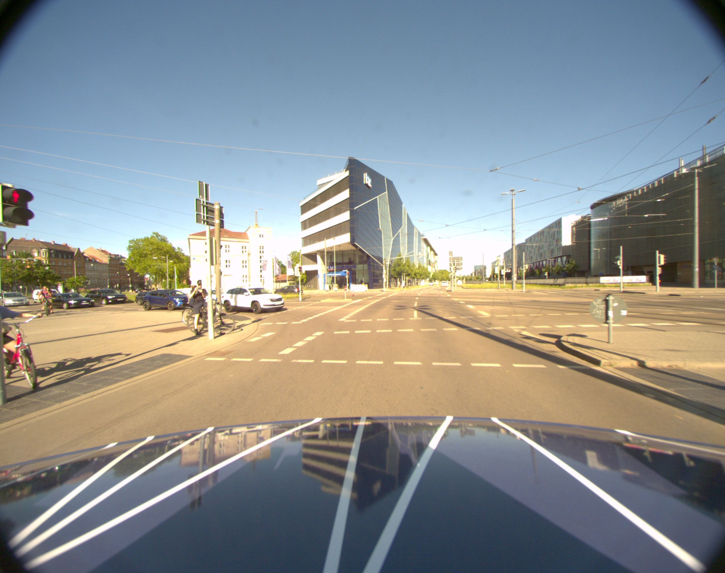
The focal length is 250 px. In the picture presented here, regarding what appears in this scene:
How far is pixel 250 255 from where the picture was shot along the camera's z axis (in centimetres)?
6213

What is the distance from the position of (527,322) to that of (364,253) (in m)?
39.5

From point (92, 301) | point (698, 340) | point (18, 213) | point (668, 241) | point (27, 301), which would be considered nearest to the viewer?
point (18, 213)

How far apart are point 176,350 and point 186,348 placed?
0.95ft

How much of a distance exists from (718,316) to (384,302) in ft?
50.8

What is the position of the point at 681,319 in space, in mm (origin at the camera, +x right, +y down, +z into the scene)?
(11293, 1079, 9048)

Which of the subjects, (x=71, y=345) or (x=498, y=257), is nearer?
(x=71, y=345)

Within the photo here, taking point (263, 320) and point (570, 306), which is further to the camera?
point (570, 306)

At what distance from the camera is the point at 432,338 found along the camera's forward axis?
7.51m

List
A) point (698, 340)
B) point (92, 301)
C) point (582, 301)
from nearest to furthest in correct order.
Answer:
point (698, 340)
point (582, 301)
point (92, 301)

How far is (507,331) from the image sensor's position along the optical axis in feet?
26.1

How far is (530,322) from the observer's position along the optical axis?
30.7ft

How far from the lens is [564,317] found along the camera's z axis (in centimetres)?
1012

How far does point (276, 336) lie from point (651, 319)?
1355cm

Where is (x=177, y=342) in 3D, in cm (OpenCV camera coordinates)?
(-586, 167, 801)

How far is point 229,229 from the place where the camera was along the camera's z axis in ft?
208

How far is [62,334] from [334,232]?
129 feet

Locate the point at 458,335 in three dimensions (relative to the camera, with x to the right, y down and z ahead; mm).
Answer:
(2859, 1396, 7725)

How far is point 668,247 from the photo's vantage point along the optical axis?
177 ft

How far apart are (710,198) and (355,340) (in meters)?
77.0

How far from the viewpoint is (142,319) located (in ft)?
44.2

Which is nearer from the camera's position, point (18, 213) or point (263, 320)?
point (18, 213)

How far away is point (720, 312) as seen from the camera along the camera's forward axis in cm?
1041
